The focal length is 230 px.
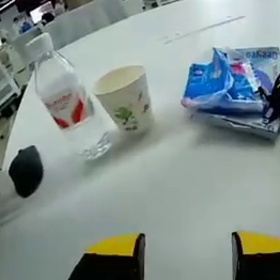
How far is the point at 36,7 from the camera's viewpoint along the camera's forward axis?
8.926ft

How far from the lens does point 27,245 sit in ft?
0.80

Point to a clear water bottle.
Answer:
[66,100]

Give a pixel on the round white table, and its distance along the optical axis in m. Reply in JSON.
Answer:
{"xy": [160, 201], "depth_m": 0.226}

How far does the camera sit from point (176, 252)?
0.595 ft

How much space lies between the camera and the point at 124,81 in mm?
305

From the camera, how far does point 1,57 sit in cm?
304.1

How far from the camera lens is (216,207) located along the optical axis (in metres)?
0.20

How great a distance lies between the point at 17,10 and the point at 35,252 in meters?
3.63

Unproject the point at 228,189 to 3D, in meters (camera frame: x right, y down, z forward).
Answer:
(0.085, 0.050, 0.206)

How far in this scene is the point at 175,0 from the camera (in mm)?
2992

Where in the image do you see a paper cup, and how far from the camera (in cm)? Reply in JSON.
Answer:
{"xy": [124, 97], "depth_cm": 26.8}

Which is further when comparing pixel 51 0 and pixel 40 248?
pixel 51 0

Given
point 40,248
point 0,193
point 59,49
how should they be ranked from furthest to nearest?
point 59,49
point 0,193
point 40,248

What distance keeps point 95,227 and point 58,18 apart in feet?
3.77

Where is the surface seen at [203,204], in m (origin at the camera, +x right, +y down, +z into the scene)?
(0.059, 0.063, 0.206)

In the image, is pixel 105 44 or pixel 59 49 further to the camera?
pixel 59 49

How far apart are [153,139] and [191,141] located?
0.05 metres

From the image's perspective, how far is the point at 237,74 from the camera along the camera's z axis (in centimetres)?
31.3

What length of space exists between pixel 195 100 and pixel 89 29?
1.03 metres
